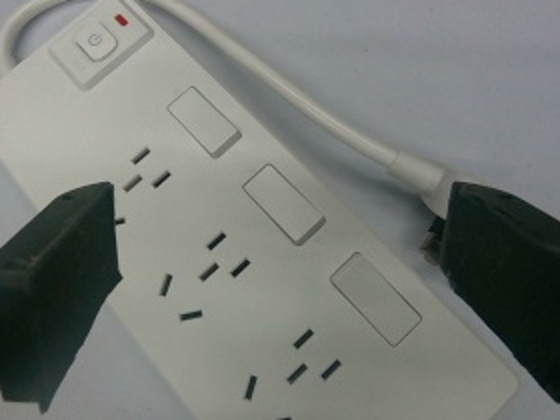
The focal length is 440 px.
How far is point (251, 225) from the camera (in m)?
0.15
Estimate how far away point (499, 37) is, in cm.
19.1
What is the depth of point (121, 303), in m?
0.15
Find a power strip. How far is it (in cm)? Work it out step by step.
Position in the image: (289, 325)
Edges: (143, 349), (314, 178)
Apparent size = √((314 − 143)² + (349 − 178)²) = 242 px
Actual size ≈ 8.3 cm
Distance = focal length × actual size ÷ apparent size = 440 × 8.3 ÷ 242 = 15.1 cm
